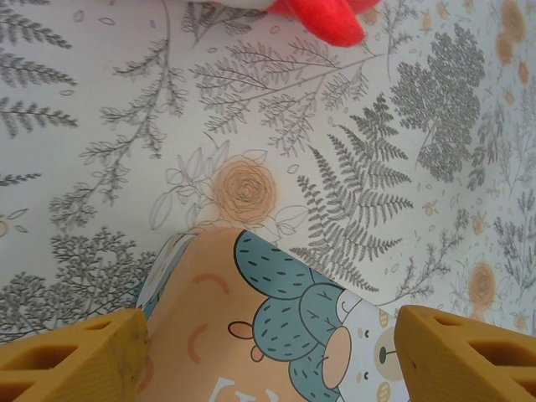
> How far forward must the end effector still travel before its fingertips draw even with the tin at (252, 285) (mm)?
18 millimetres
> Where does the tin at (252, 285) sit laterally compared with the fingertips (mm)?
left: 6 millimetres
